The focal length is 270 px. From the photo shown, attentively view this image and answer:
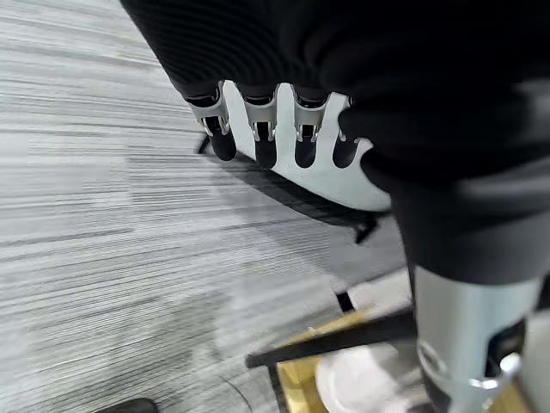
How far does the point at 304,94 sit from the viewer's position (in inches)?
5.26

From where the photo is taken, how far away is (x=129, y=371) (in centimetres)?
51.1

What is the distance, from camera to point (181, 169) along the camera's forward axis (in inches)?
29.49

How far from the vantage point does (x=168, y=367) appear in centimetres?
53.8

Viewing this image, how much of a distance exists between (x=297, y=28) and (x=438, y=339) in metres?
0.086

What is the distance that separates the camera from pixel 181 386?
0.534 meters

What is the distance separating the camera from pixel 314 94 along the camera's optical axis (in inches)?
5.19

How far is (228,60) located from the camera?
78 millimetres

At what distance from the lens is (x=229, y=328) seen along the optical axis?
24.30 inches

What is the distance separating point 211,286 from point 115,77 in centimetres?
68.3

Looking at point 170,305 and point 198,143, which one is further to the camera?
point 198,143

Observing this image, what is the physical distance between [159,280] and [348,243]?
572 millimetres

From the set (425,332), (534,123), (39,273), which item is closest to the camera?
(534,123)

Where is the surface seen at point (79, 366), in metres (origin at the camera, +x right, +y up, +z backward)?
(-0.363, -0.260, -0.485)

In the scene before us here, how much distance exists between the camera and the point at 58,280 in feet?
1.733

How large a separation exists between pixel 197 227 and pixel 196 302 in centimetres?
18.8

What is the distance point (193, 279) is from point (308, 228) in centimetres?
37.5

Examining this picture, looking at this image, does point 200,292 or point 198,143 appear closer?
point 200,292

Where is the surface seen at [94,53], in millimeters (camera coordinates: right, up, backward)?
(-554, 501, -801)

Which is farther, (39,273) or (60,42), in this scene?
(60,42)

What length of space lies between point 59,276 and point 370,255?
82.7cm

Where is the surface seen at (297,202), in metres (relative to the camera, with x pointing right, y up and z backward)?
(0.054, 0.063, -0.870)

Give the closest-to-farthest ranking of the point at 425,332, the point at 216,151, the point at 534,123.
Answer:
the point at 534,123 → the point at 425,332 → the point at 216,151
